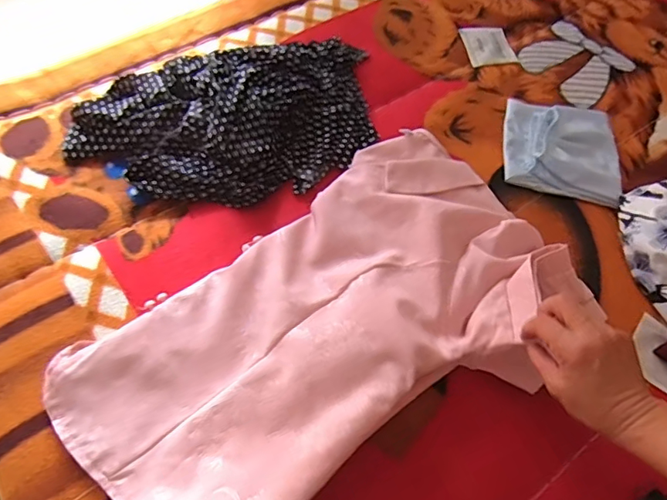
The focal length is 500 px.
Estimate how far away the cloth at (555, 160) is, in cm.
66.7
